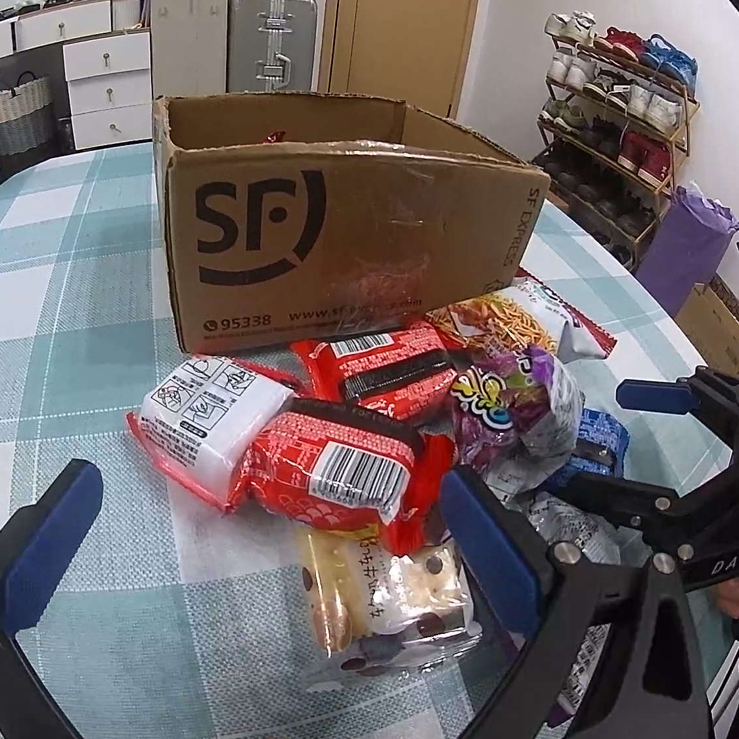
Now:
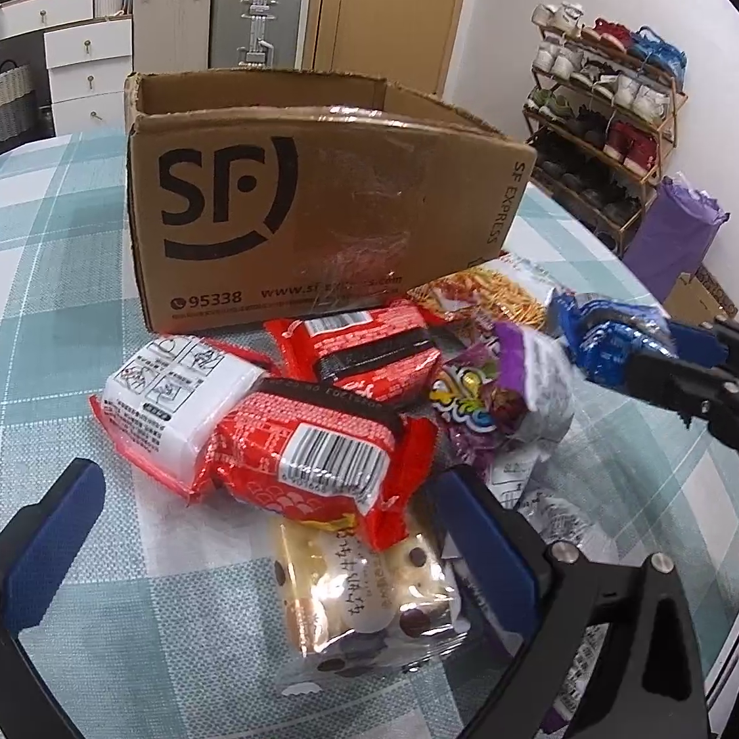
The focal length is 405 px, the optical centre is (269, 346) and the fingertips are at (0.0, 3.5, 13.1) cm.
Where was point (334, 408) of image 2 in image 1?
[359, 426]
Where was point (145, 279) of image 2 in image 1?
[180, 303]
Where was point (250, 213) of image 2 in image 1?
[281, 242]
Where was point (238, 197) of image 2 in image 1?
[269, 227]
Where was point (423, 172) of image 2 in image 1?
[442, 201]
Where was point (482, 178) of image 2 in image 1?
[498, 205]
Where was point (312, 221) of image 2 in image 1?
[338, 248]
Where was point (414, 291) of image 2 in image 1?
[433, 313]
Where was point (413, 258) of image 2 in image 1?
[432, 282]
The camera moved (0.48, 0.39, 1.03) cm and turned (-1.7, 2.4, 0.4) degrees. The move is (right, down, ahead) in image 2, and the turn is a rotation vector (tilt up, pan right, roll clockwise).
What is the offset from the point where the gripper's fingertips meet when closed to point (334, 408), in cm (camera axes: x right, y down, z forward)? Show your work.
Same point in image 1: (359, 426)
Lens distortion: small
Without the rotation = (359, 426) rotated by (1.7, -2.4, -0.4) degrees = (341, 412)
Parallax in x = 341 - 334 = 7 px, too small to triangulate
Depth by eye: about 12.7 cm
Right of the camera = (x - centre x) * depth / focal length = (334 - 269) * 12.7 / 405 = 2.0 cm
Down from the camera = (y - centre y) * depth / focal length = (408 - 346) * 12.7 / 405 = 1.9 cm
From the fingertips = (right, down, depth) - fingertips = (2.0, 1.9, 12.7) - (0.0, 3.5, 13.1) = (2.0, -1.6, -0.4) cm
Would the fingertips close on that exact spot? maybe
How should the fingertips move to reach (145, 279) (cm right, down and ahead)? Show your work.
Same point in image 1: (180, 303)
Lens distortion: too large to triangulate
Depth by eye: about 15.8 cm
Right of the camera: about -5.1 cm
Down from the camera: about -2.7 cm
From the fingertips = (right, down, depth) - fingertips = (-5.1, -2.7, 15.8) - (0.0, 3.5, 13.1) = (-5.1, -6.2, 2.7) cm
Would the fingertips close on that exact spot? no
